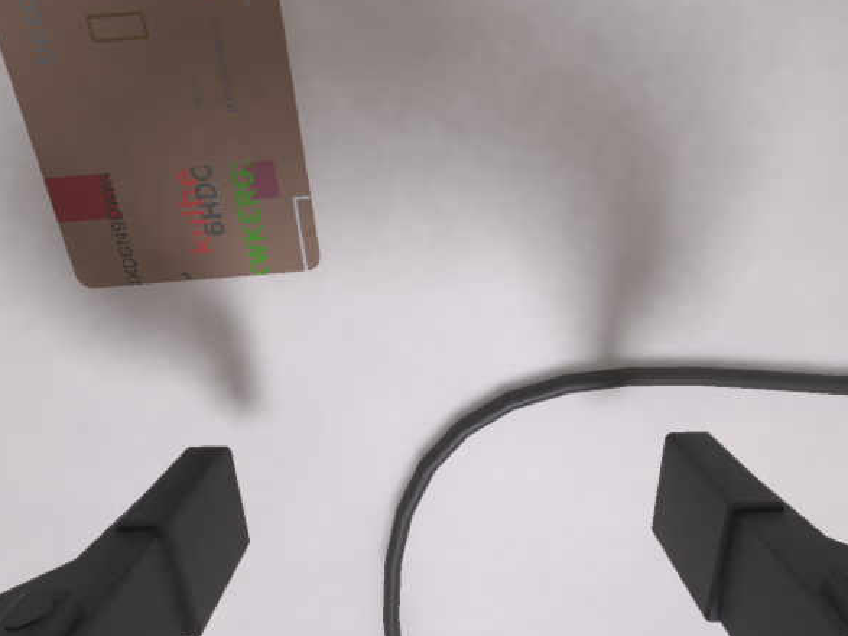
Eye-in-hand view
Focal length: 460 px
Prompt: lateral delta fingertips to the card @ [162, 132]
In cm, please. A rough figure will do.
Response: left: 6 centimetres

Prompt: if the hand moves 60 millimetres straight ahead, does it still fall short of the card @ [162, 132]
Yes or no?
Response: no

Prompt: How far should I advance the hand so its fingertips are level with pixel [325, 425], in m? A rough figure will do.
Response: approximately 0.03 metres

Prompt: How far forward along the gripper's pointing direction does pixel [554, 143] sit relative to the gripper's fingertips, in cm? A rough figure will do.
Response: approximately 3 centimetres

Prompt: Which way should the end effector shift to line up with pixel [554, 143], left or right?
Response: right

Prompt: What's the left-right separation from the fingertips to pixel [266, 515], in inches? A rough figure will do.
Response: left: 2 inches

